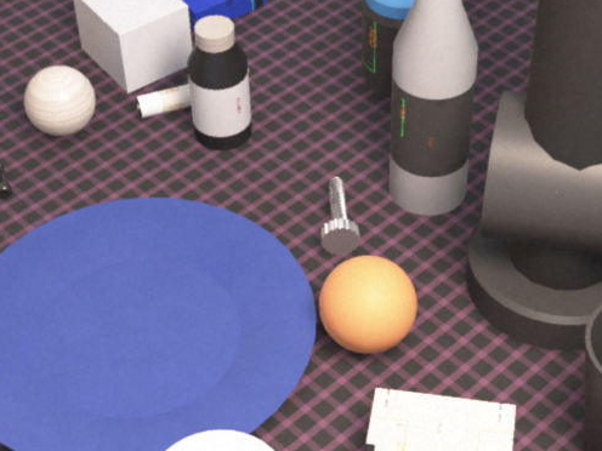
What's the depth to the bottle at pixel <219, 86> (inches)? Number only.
40.6

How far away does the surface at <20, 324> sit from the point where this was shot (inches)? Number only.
37.1

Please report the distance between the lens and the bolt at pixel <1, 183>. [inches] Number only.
40.9

